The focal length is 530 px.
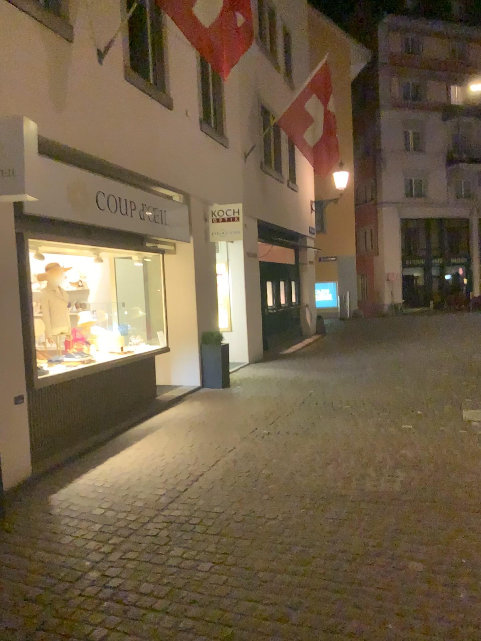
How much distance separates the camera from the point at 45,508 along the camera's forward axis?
4.04 meters

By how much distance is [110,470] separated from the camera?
476 centimetres

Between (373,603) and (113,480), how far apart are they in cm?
259

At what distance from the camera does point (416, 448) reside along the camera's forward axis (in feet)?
15.7

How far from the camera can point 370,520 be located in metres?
3.49

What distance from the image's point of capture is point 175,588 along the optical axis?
115 inches

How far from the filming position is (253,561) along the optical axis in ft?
10.2

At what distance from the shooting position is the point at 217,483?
438 centimetres

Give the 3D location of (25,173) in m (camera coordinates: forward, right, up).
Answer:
(4.00, -1.61, 1.06)

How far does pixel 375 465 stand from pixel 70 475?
2630 millimetres

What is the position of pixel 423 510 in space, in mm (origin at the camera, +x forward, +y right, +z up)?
(3566, 1233, -1324)

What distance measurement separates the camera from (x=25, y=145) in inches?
157

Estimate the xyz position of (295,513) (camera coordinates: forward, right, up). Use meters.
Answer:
(3.70, 0.39, -1.39)

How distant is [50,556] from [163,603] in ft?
3.27

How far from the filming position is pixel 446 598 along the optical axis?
2.60 meters
